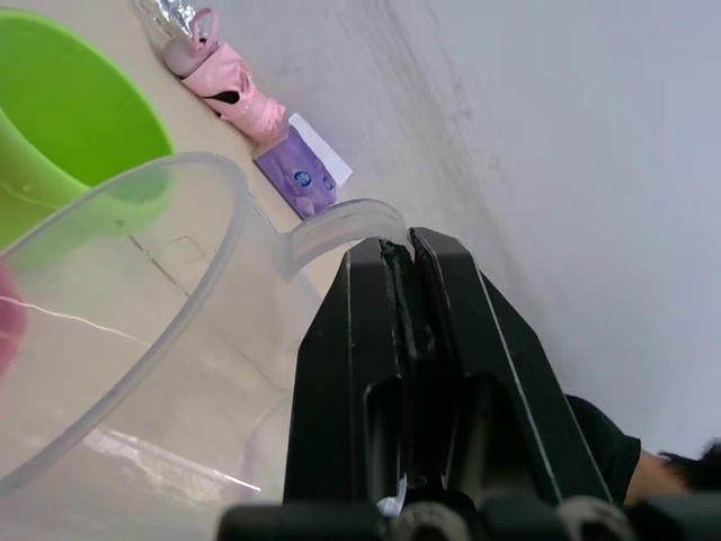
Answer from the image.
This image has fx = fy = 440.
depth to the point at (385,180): 77.3 cm
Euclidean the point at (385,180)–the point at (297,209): 18.5 cm
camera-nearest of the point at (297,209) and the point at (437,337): the point at (437,337)
